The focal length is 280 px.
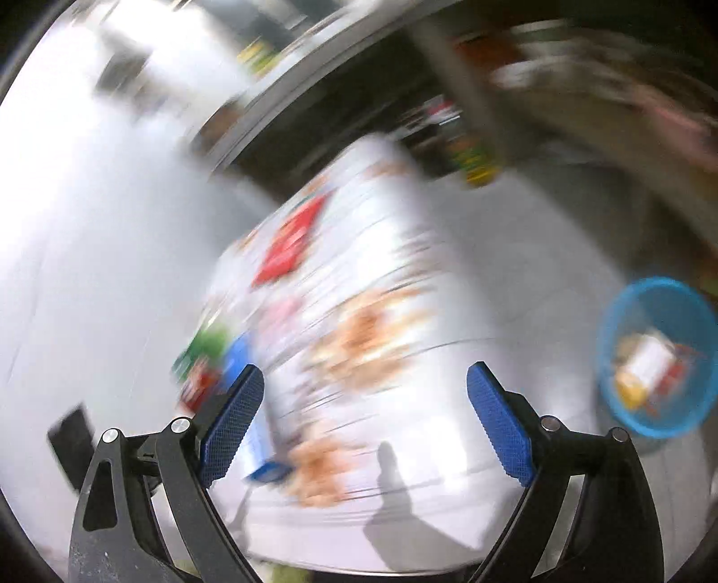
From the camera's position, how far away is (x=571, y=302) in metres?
0.548

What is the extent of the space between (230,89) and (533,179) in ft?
5.167

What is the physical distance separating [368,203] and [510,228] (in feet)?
1.968

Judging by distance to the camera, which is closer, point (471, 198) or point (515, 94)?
point (515, 94)

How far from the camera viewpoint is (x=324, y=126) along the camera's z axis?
1.197 metres

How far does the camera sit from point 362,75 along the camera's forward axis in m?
0.982

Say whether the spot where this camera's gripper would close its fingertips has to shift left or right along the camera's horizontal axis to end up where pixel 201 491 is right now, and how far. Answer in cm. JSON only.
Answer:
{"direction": "left", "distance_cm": 4.0}

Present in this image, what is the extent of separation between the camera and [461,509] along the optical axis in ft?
0.400

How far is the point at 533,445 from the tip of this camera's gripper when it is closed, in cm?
8.4

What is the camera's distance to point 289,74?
74.8cm

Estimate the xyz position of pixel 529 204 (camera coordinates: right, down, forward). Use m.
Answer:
(0.536, -0.302, 0.767)

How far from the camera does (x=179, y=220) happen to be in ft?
2.447

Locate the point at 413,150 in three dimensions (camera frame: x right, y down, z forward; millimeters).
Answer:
(193, -613, 1036)

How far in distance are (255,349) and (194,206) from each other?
772 mm

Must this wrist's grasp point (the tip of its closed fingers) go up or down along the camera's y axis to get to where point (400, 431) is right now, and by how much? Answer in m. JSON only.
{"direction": "down", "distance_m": 0.059}

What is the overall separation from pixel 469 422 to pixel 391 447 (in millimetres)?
59

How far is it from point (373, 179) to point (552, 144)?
2.831ft

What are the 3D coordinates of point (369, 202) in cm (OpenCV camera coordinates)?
(0.3, -13.7, 39.0)

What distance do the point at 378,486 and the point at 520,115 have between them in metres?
1.109

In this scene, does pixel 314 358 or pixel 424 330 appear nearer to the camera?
pixel 424 330

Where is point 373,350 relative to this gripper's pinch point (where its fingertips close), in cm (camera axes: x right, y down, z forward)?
(0.4, 1.0, 10.8)

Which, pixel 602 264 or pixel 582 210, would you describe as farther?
pixel 582 210

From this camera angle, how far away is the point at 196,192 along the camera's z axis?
870 millimetres

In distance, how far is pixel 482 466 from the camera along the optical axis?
0.133 metres

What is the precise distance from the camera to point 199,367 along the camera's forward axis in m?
0.320

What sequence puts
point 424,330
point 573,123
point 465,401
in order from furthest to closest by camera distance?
1. point 573,123
2. point 424,330
3. point 465,401

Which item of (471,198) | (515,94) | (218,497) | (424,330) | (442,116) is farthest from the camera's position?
(471,198)
